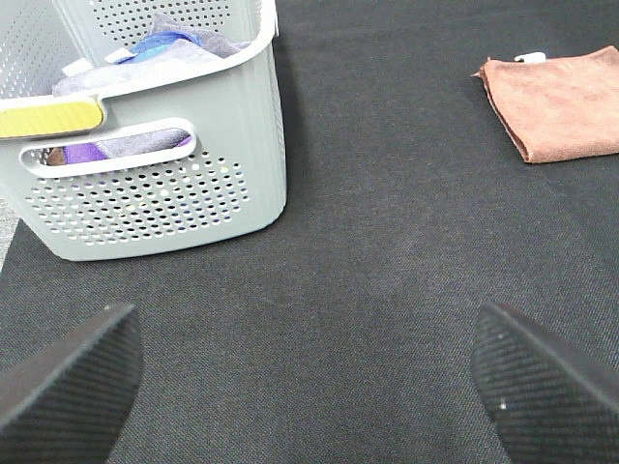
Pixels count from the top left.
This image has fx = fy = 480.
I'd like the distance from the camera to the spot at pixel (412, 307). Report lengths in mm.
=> Approximately 380 millimetres.
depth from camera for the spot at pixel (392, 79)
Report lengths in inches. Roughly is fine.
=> The camera is 23 inches from the spot at pixel (392, 79).
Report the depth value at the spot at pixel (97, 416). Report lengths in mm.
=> The depth is 93 millimetres.
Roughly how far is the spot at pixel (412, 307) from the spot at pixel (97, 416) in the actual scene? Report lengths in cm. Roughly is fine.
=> Roughly 31 centimetres in a straight line.
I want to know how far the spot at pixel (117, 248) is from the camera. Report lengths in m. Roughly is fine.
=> It's 0.42 metres away.
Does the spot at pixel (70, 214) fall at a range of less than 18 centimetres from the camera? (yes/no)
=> No
